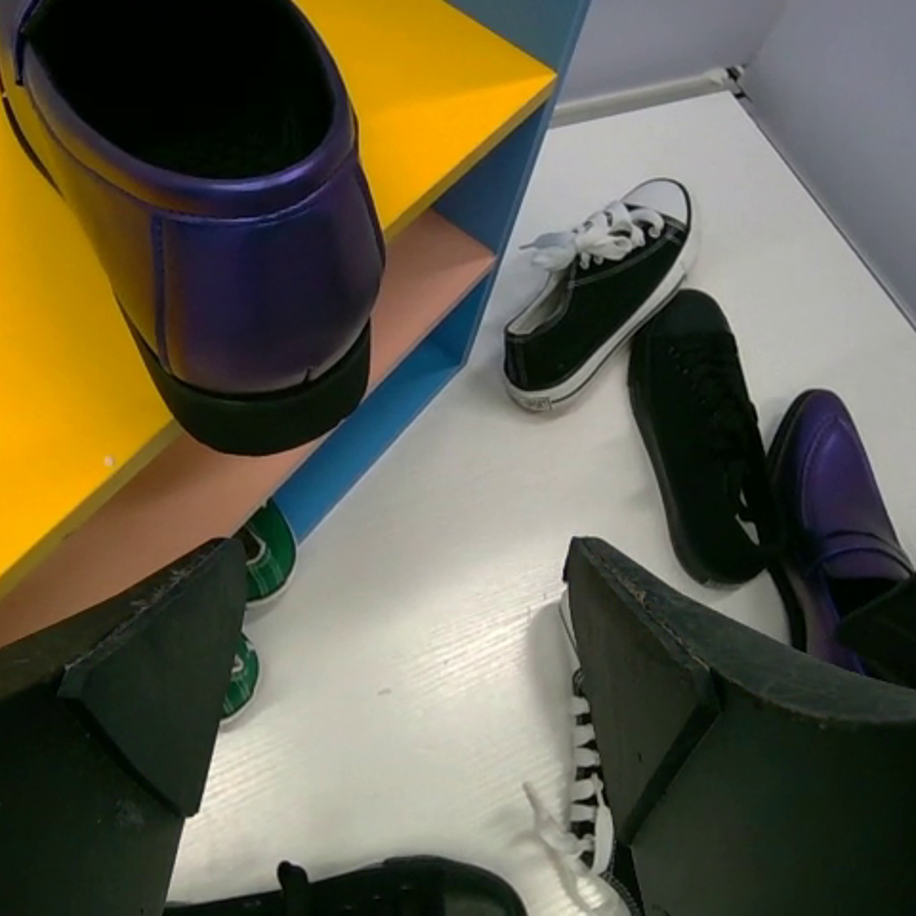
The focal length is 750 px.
Making a two-panel strip of the glossy purple loafer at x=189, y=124 and the all-black shoe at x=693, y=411 arranged as they are in the photo, which panel goes on the left, the glossy purple loafer or the all-black shoe?

the glossy purple loafer

Splitting the photo down the middle, which half would be wrong to throw away if the all-black shoe is needed, left or right?

right

If a function returns true when its first argument is nearer the camera, does `check(the all-black shoe, the glossy purple loafer)` return true?

no

Sorting items by how far they are from the camera, closest first, does the glossy purple loafer come after the all-black shoe?

no

Which side edge of the image, right or left, would the glossy purple loafer reach first if pushed sideways along the shortest route out?

left

